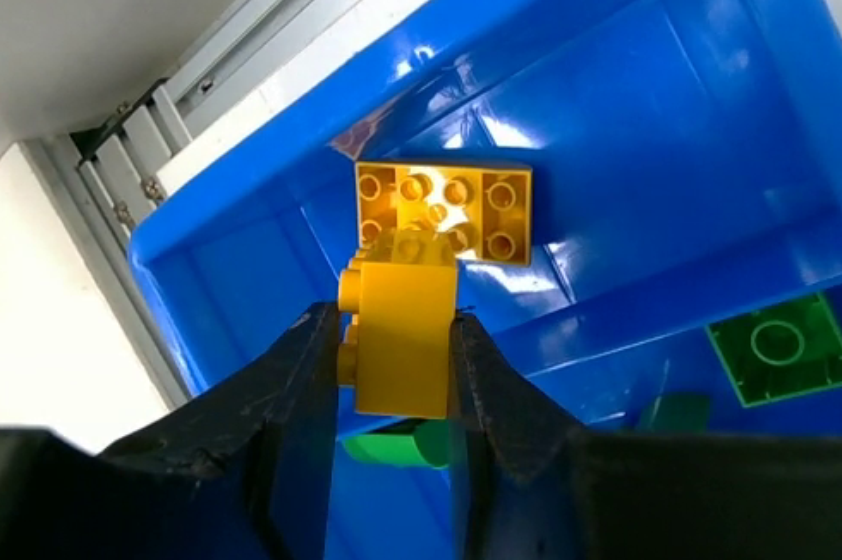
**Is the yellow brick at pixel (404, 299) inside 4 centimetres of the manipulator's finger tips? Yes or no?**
Yes.

